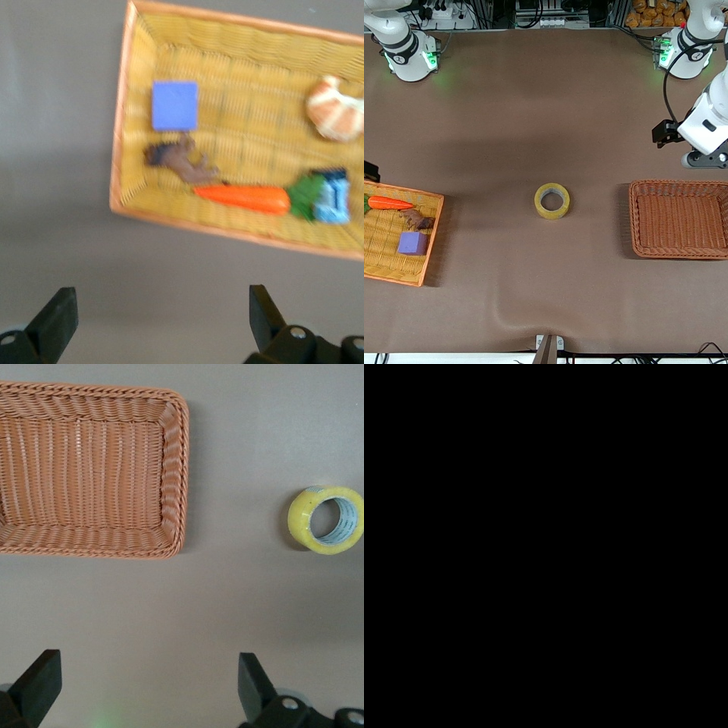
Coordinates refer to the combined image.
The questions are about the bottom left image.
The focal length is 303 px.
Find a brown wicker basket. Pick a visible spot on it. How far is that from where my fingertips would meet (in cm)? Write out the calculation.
Where the fingertips would meet: pixel (150, 668), depth: about 16.4 cm
Brown wicker basket: pixel (182, 473), depth: about 44.2 cm
Forward = object depth - fingertip depth = 44.2 - 16.4 = 27.8 cm
Right of the fingertips: about 2.9 cm
Down from the fingertips: about -18.1 cm
Total distance = sqrt(forward^2 + right^2 + down^2) = sqrt(27.8^2 + 2.9^2 + (-18.1)^2) = 33.3 cm
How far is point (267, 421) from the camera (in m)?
0.481
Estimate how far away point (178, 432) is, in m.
0.428
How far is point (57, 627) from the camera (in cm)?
58.1
